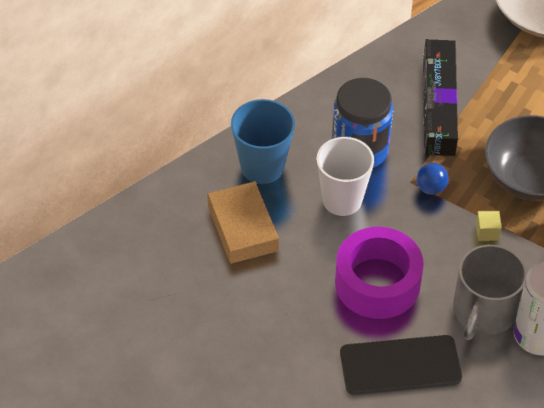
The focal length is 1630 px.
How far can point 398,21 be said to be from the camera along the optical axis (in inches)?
121.22

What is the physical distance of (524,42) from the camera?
7.801ft

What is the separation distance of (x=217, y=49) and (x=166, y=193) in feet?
1.97

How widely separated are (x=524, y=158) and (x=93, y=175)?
2.717 ft

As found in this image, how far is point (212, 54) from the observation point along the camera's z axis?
2.75 meters

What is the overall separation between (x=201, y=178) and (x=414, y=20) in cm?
42.6

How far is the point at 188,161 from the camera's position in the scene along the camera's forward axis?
88.14 inches

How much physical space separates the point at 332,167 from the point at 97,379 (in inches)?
16.90

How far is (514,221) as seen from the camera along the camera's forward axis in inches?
85.91

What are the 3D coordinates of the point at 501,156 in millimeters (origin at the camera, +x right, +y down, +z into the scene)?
(314, -65, 2233)

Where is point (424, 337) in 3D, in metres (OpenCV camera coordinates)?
(0.193, 0.169, 2.061)

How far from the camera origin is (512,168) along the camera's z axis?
223.1 cm

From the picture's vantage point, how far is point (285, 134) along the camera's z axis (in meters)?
2.20

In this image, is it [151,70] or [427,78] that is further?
[151,70]

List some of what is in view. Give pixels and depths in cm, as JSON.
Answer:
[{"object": "phone", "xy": [400, 365], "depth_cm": 203.7}, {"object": "box", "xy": [440, 98], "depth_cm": 226.0}]

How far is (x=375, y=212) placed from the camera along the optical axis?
219.1cm

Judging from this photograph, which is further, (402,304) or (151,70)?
(151,70)

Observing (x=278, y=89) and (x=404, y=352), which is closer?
(x=404, y=352)
